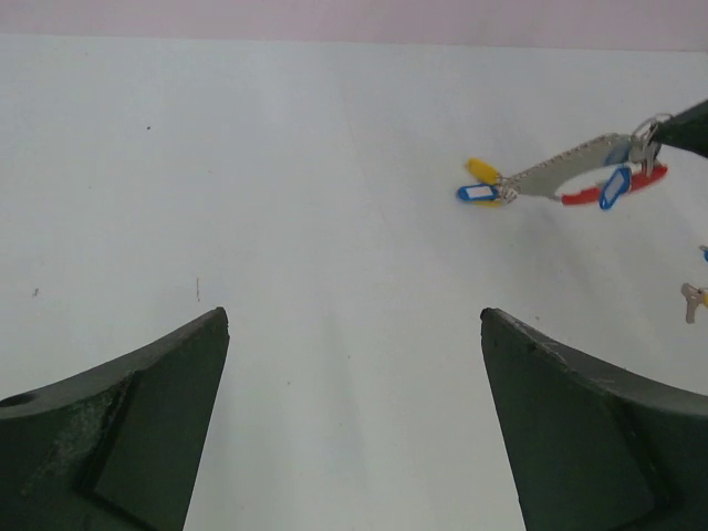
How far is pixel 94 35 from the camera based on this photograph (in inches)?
22.55

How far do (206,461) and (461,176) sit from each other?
0.41 meters

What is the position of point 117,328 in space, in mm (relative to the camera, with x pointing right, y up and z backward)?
(-215, -53, -384)

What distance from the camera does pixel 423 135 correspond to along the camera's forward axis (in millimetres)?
563

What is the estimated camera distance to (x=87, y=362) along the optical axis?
365 millimetres

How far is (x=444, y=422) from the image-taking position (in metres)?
0.38

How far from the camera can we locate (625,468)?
0.231 feet

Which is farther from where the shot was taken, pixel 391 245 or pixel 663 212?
pixel 663 212

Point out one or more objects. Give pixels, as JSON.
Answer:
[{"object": "keyring", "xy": [575, 160]}]

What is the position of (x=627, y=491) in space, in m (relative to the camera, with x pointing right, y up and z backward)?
(0.044, -0.037, -0.070)

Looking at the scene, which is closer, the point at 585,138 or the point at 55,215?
the point at 55,215

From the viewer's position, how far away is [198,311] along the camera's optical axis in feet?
1.32

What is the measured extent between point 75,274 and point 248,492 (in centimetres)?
25.7

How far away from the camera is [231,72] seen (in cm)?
57.6

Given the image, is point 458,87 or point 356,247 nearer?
point 356,247

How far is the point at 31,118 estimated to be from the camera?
488 millimetres

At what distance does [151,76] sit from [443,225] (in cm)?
41.7

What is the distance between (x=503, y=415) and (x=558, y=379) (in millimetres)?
41
